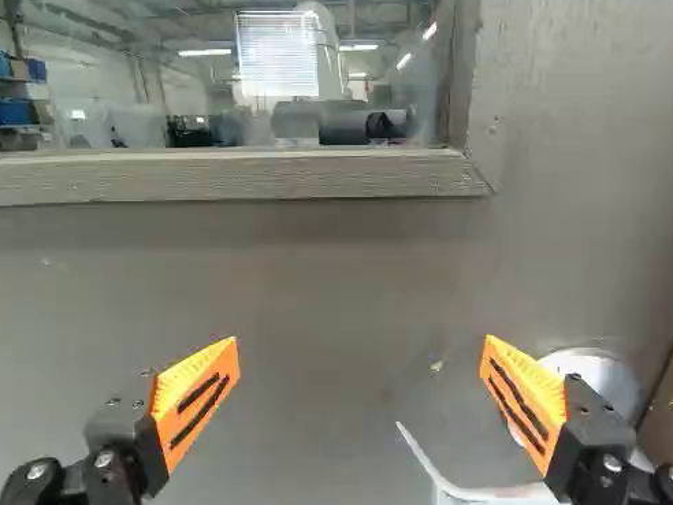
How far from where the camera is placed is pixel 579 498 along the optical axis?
0.087 m

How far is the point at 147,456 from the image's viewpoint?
112 mm

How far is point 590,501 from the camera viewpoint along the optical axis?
3.34 inches

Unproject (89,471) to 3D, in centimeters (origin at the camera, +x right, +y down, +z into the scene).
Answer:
(-7.6, 6.8, 9.9)

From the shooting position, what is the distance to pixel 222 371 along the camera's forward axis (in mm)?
167

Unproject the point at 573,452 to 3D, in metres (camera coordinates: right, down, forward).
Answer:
(0.081, 0.068, 0.103)

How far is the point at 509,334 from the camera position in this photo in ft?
0.847

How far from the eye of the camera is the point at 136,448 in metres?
0.109

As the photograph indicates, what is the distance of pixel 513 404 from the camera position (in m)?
0.141

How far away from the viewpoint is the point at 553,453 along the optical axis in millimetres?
110

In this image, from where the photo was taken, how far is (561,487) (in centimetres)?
10.6
